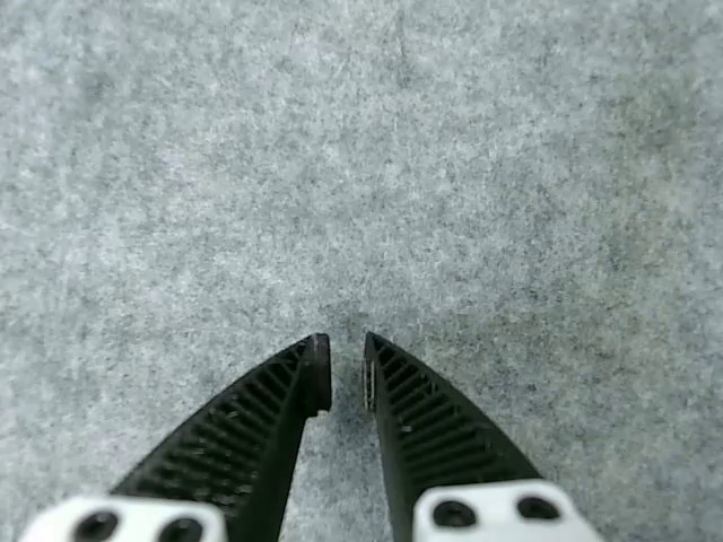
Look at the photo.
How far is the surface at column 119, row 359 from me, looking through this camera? 13.5 cm.
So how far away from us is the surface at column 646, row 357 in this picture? 12.2 cm.
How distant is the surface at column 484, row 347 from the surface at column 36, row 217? 12.4 cm.
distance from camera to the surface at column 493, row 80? 13.1 cm.
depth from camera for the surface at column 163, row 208 13.7 cm.
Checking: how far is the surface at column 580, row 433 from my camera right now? 12.2 cm.
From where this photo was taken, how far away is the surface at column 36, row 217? 14.1 cm.
